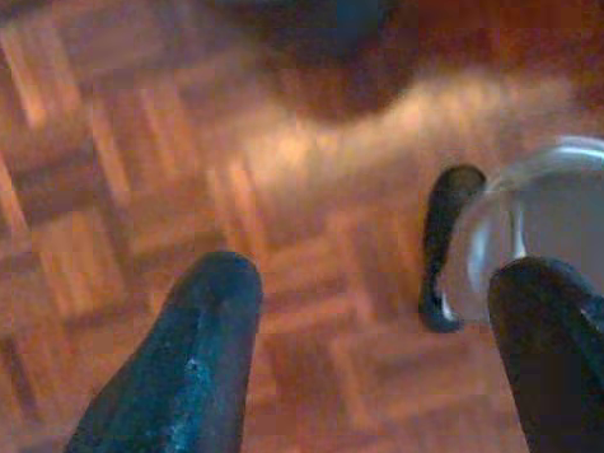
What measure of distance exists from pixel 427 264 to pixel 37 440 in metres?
0.57

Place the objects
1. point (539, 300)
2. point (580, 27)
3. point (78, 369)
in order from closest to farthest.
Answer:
point (539, 300)
point (580, 27)
point (78, 369)

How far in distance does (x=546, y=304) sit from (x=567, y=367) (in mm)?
13

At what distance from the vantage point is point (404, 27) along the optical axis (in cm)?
62.4

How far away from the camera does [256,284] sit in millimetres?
96

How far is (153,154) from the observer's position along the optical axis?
67.5cm

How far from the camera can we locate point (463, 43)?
612 mm

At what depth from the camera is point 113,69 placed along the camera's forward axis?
0.68 metres

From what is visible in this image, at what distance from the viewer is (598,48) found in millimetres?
593

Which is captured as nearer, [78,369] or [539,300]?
[539,300]

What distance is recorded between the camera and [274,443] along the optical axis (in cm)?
66.3

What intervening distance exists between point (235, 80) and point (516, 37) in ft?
1.13

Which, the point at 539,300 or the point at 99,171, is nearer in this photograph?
the point at 539,300

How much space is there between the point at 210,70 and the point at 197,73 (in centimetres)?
1.7

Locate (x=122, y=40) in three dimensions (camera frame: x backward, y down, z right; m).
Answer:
(-0.676, -0.235, -0.226)

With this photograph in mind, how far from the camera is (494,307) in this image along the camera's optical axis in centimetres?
10.3

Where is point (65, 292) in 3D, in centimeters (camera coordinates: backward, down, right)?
(-69.5, 8.7, -31.2)

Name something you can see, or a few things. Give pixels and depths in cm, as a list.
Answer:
- parquet floor [122,139]: 68.0 cm
